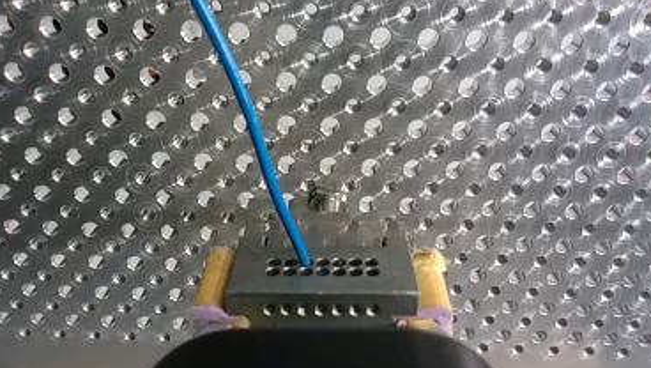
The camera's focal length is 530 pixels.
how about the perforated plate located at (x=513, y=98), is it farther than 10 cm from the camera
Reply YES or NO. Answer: YES.
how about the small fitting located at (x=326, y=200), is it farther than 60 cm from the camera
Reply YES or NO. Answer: NO.
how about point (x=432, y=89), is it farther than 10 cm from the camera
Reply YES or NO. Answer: YES.
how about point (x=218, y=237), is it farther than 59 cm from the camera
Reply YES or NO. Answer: NO.
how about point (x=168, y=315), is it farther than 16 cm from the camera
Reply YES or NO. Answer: YES.
